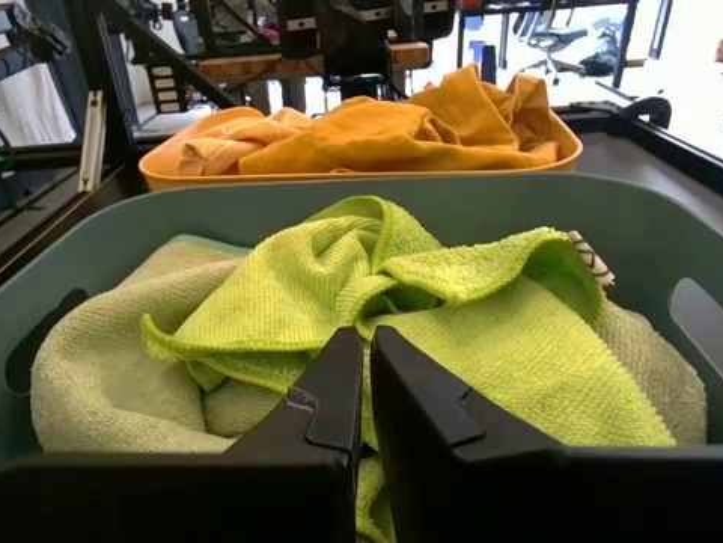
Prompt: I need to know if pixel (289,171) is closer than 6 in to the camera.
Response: No.

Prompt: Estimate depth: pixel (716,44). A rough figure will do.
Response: Roughly 374 cm from the viewpoint.

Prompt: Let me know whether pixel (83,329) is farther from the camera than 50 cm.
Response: No.

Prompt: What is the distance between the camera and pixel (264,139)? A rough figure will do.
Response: Estimated at 34 cm.

